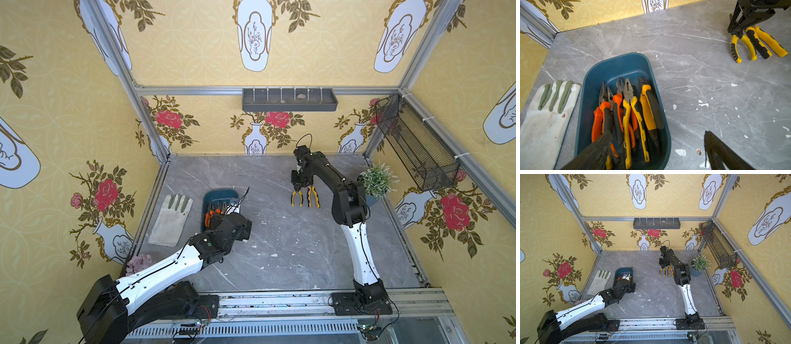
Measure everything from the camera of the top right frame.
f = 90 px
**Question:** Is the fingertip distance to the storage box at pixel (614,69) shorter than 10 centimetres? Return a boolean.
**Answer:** False

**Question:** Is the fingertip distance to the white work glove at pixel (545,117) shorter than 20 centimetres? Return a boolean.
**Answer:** False

